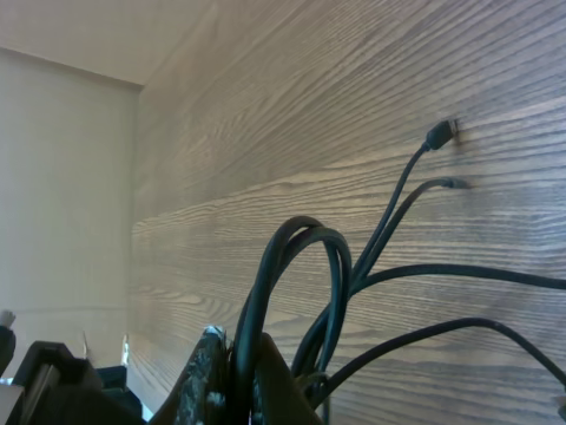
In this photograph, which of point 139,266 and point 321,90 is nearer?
point 321,90

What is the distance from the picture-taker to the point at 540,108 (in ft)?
0.85

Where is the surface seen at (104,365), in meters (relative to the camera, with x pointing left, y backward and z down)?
(0.462, -0.948, 0.395)

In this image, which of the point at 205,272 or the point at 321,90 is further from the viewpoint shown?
the point at 205,272

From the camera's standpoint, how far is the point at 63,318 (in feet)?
2.96

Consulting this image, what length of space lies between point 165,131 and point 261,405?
0.86m

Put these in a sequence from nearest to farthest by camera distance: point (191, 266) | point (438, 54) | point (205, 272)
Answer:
point (438, 54), point (205, 272), point (191, 266)

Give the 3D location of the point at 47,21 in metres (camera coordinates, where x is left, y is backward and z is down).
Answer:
(0.484, -0.739, -0.392)

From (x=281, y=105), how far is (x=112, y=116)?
71.6 cm

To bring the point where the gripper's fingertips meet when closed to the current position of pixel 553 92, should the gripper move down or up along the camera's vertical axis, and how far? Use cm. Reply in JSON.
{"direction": "up", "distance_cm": 11.0}

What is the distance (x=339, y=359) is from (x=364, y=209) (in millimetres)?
150

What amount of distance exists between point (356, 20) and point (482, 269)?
10.67 inches

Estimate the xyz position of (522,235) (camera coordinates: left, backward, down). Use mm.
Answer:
(-156, -263, 15)

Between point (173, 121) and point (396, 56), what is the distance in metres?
0.57

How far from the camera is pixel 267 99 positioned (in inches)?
20.50

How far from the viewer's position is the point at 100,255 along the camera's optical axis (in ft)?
3.18

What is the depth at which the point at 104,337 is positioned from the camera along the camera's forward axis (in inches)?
37.63

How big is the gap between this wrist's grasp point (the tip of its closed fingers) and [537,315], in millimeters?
233

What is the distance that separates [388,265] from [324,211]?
3.75 inches

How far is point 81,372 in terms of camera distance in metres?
0.18

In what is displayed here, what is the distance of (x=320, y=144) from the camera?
428 mm

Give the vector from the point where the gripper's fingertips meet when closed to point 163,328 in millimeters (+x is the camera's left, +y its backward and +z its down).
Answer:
(240, -678, 206)

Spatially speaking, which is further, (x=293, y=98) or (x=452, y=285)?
(x=293, y=98)

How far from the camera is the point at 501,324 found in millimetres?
269

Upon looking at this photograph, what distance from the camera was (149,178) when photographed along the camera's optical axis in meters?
0.93

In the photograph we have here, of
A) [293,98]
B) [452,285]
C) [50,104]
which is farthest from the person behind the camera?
[50,104]

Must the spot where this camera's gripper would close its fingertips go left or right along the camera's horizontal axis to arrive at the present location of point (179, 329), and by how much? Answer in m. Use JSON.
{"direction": "left", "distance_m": 0.186}
